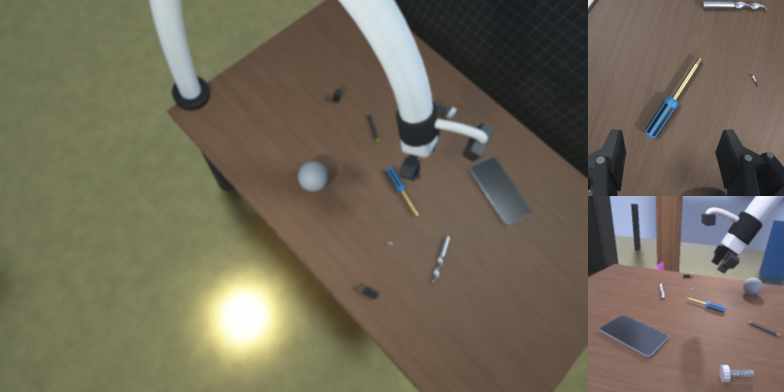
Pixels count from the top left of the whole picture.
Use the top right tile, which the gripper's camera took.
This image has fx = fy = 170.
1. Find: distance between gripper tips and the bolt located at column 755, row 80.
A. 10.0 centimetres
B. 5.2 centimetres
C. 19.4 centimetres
C
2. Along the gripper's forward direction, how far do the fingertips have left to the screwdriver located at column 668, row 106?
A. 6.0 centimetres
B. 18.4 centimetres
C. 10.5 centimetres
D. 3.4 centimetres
C
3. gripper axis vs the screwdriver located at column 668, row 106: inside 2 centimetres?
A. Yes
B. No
B
